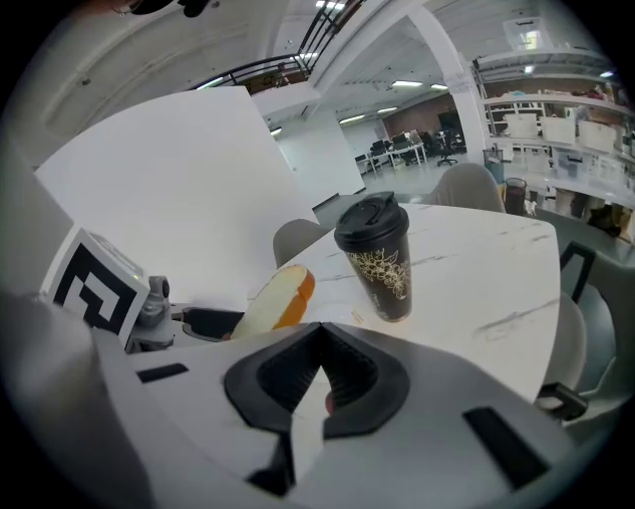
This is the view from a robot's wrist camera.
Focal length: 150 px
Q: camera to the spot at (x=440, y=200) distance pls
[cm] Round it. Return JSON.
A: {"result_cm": 62}
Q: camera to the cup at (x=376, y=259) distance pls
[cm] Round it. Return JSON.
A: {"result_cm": 15}
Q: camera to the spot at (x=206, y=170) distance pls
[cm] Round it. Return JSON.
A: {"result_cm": 97}
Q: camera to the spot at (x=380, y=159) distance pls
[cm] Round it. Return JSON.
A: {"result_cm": 484}
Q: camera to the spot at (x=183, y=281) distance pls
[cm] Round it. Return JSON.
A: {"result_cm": 110}
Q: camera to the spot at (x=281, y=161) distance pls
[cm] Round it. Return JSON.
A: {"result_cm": 122}
